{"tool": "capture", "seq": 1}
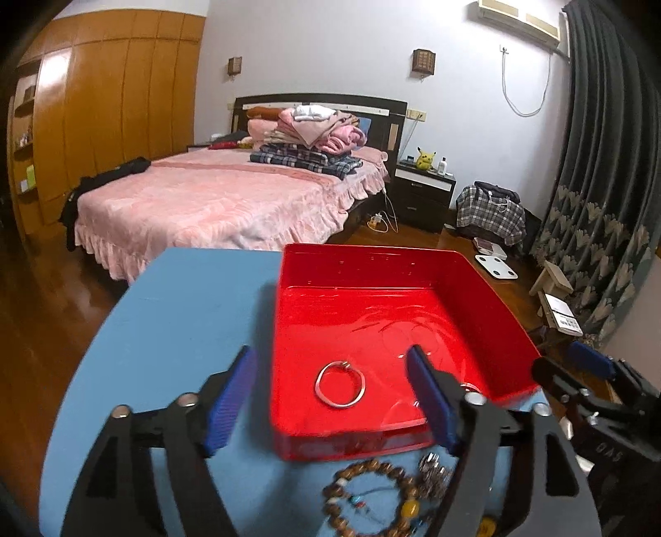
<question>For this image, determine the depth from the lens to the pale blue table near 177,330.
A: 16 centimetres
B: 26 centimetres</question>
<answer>B</answer>
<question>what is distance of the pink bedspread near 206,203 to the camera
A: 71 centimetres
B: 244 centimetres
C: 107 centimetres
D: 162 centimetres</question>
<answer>A</answer>
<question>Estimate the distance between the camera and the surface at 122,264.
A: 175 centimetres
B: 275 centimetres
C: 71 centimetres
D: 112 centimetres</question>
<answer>C</answer>
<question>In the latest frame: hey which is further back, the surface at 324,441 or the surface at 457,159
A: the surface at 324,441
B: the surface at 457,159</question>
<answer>B</answer>
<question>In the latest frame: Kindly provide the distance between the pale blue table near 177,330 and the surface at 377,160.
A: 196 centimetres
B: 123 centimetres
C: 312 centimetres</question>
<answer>A</answer>
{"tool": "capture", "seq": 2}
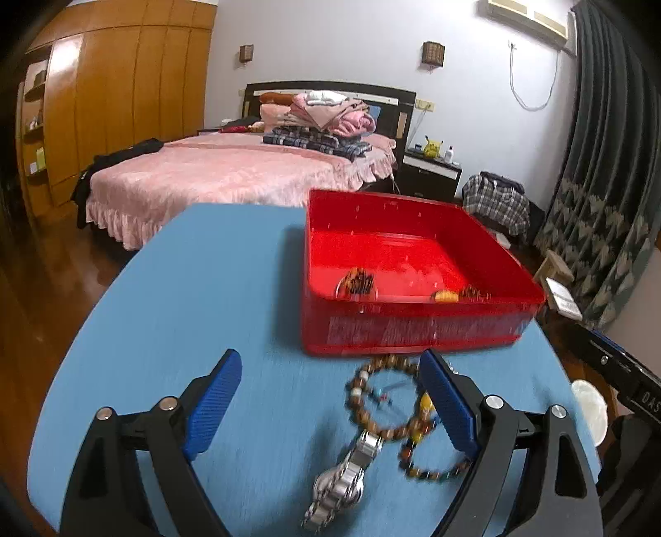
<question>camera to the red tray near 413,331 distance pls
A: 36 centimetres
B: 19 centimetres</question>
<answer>B</answer>
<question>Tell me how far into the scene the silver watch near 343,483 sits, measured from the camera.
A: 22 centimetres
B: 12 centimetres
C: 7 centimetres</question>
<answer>B</answer>
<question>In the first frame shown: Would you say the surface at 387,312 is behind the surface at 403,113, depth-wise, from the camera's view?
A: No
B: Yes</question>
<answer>A</answer>
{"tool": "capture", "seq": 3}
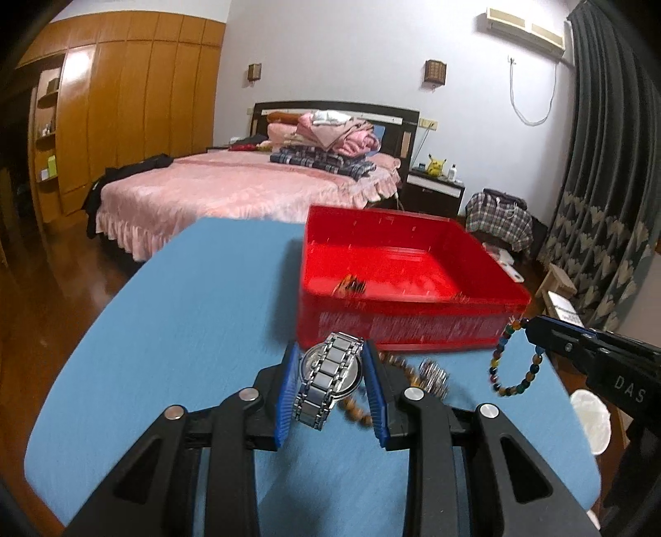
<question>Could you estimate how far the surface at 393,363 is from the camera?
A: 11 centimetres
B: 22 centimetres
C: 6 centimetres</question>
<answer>B</answer>
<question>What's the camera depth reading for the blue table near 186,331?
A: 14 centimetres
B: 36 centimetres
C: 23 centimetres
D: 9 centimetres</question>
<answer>C</answer>
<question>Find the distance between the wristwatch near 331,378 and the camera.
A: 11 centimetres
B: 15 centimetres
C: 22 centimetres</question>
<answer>A</answer>
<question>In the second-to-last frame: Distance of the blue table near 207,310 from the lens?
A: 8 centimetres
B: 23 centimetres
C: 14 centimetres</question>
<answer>B</answer>
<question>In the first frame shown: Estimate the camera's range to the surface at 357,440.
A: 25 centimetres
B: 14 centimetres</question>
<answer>B</answer>
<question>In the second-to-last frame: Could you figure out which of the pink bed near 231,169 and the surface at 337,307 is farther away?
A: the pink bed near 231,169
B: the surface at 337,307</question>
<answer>A</answer>
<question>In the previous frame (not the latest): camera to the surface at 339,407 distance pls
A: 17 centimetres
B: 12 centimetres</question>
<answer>A</answer>
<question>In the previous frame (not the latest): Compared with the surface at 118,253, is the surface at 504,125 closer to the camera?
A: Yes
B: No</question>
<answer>B</answer>
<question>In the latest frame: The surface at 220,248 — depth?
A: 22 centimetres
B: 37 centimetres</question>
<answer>B</answer>
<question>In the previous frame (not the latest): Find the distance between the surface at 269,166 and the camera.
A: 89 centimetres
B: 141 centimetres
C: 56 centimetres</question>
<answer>A</answer>
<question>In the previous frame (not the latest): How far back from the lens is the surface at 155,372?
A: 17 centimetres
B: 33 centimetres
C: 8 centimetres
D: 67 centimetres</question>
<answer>A</answer>
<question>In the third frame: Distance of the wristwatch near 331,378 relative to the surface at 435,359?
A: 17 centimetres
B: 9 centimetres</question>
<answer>A</answer>
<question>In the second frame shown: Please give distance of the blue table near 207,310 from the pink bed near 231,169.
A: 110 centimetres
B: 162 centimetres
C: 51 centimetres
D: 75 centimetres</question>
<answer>D</answer>
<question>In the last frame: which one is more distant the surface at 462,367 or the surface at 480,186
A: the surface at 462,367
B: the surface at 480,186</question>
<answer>B</answer>
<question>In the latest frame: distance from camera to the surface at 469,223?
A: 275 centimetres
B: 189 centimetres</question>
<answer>B</answer>
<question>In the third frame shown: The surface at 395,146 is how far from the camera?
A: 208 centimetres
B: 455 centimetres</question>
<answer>A</answer>
